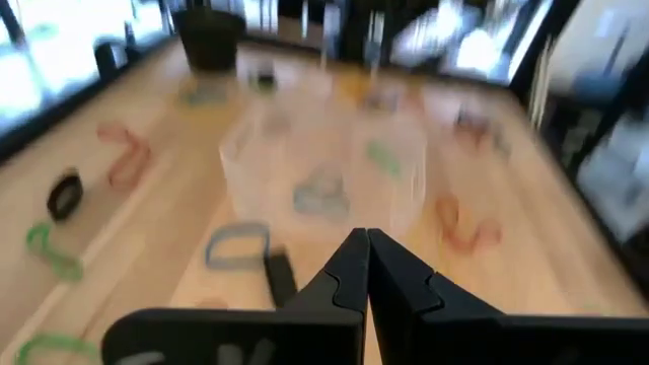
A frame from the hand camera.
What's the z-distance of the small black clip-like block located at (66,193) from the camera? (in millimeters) 324
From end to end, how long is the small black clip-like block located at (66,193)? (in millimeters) 52
